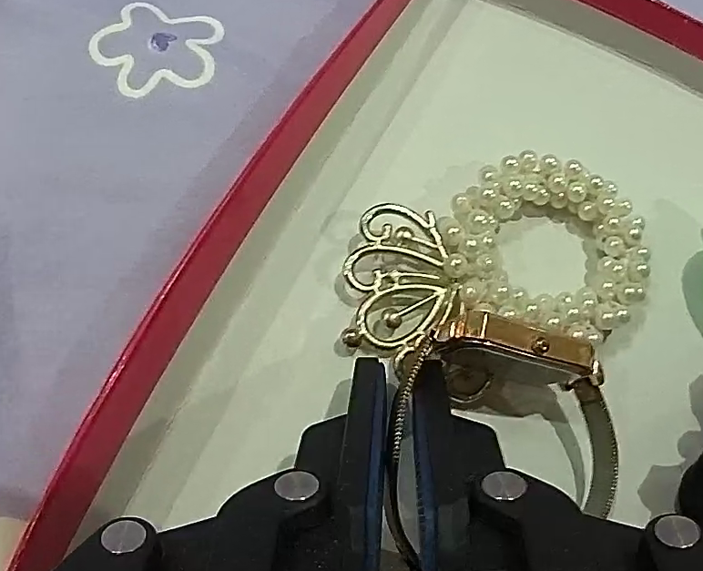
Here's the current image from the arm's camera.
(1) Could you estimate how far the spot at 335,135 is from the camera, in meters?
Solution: 0.154
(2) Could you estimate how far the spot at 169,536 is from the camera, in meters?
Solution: 0.075
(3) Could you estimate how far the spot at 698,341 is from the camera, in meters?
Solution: 0.139
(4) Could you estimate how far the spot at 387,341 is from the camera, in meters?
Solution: 0.131
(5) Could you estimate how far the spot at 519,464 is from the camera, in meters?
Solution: 0.124
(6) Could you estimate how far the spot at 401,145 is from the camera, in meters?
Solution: 0.158
